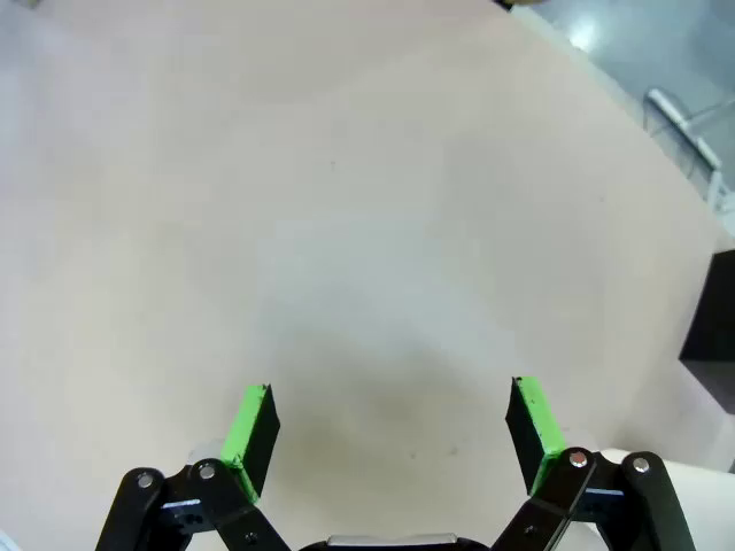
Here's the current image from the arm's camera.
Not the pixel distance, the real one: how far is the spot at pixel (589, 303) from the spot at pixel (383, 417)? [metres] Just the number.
0.166
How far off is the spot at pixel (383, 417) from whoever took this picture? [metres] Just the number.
0.247
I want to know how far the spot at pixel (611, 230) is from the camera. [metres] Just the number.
0.279
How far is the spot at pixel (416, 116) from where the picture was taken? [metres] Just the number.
0.268
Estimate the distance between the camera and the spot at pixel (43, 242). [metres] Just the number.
0.229
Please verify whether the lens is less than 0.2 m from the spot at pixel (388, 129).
No
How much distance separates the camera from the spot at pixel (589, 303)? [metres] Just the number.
0.271
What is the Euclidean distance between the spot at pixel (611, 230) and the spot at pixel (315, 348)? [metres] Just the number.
0.233
